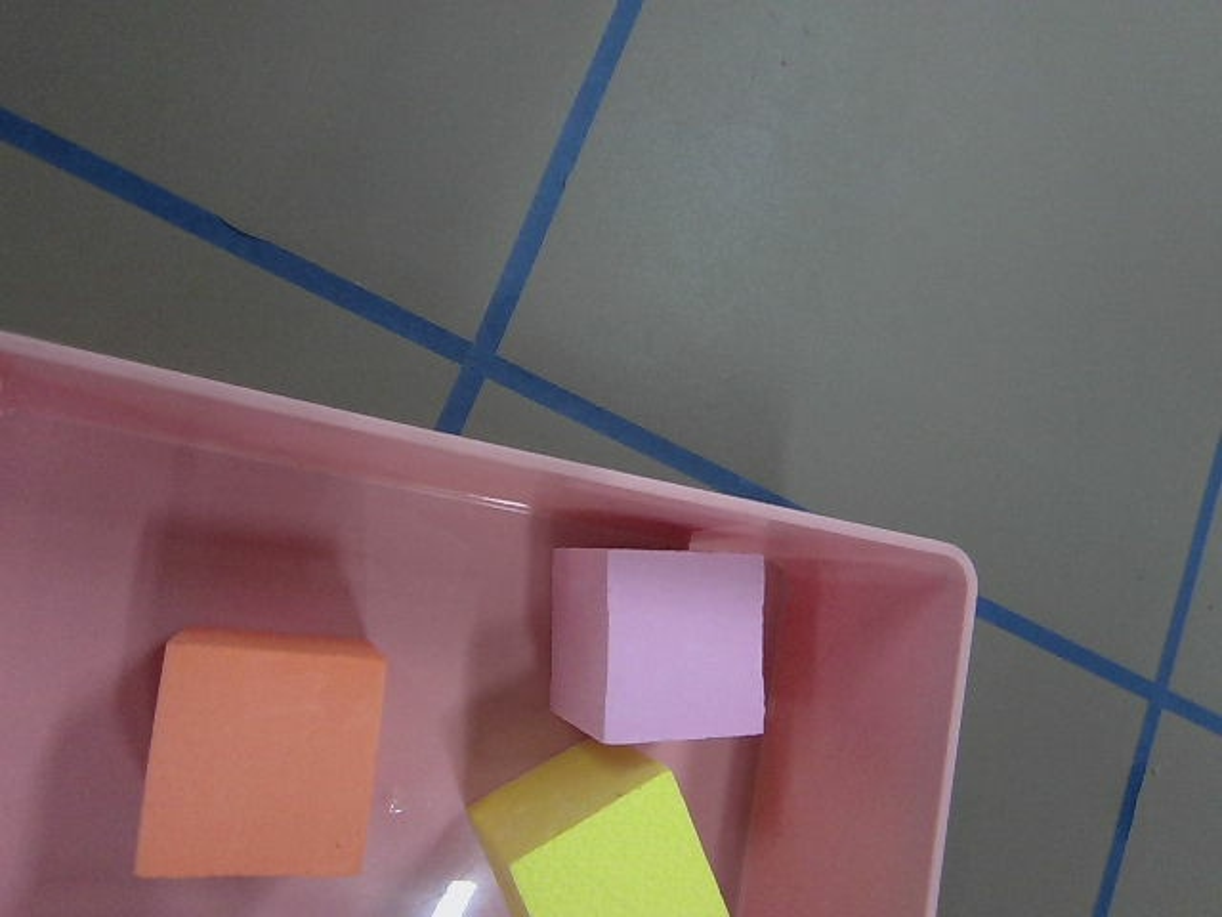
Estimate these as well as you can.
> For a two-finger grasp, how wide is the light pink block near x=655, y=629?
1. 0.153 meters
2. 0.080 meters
2.
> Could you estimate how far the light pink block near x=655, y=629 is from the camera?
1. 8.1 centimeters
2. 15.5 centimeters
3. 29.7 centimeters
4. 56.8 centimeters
3.
